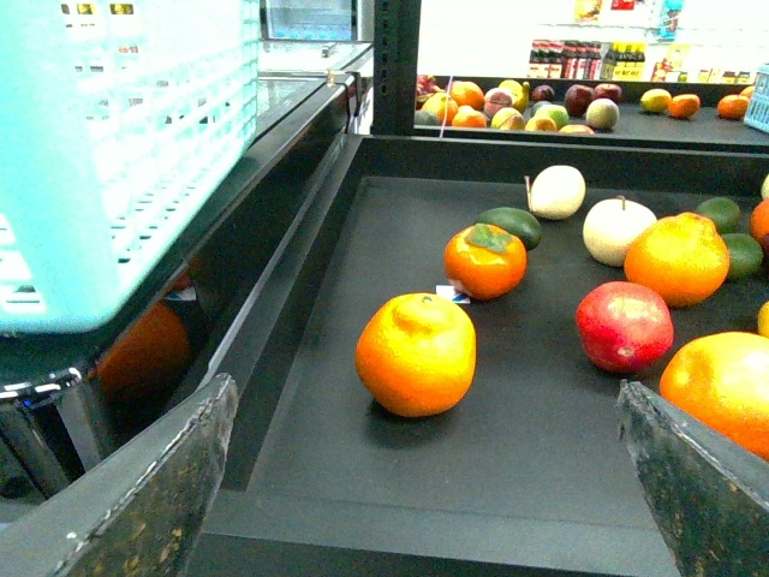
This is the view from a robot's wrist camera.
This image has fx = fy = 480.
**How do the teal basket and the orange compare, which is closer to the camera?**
The teal basket, it seems.

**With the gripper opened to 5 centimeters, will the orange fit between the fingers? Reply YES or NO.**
NO

